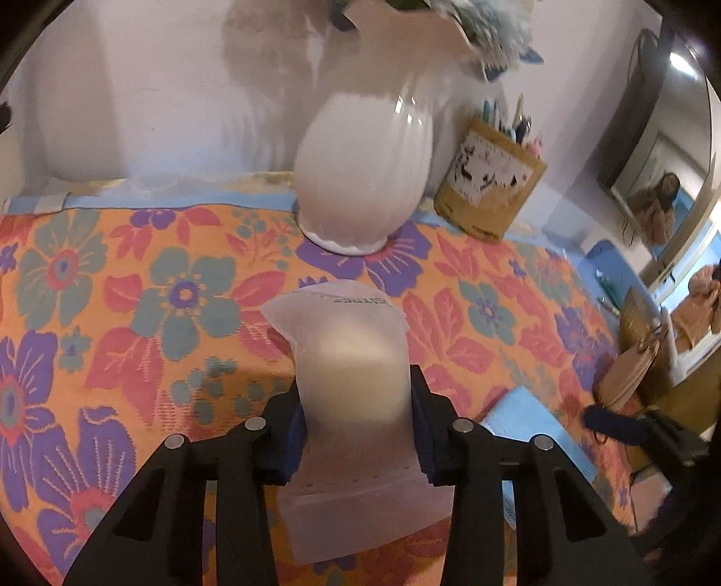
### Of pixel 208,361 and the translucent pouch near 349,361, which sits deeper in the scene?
pixel 208,361

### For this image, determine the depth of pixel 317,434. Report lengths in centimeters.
8.7 cm

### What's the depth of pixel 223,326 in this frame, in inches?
5.3 in

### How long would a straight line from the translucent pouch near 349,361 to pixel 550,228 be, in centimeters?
57.0 cm

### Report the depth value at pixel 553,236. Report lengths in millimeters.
463 mm

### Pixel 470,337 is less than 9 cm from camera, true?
nope

